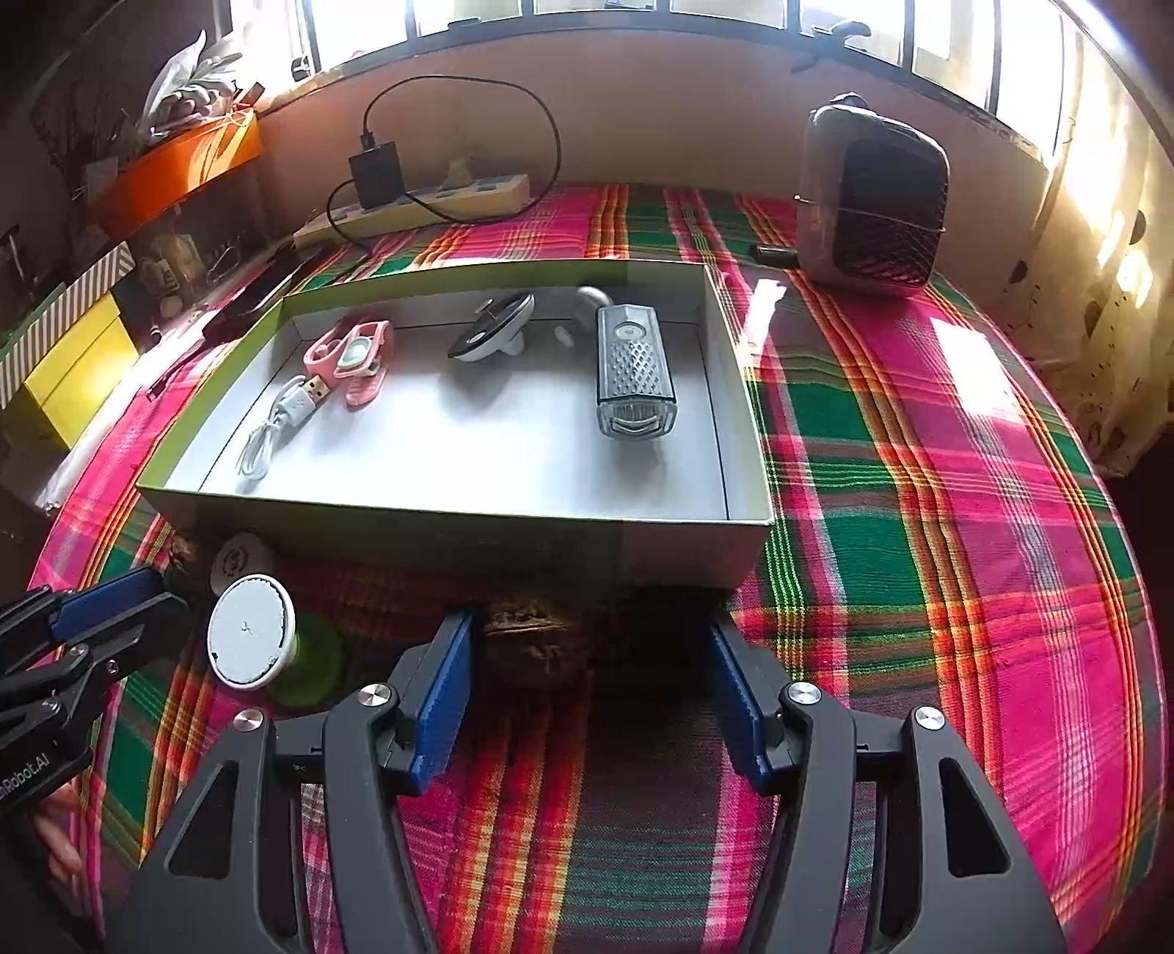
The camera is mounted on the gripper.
The white-topped green spool would linger in the frame longest under a pan in which direction, left or right?
Answer: Left.
Were the white-topped green spool exchanged with an item placed at the very middle of the picture, in which direction, right or left, would the item be carried?
Answer: Left.
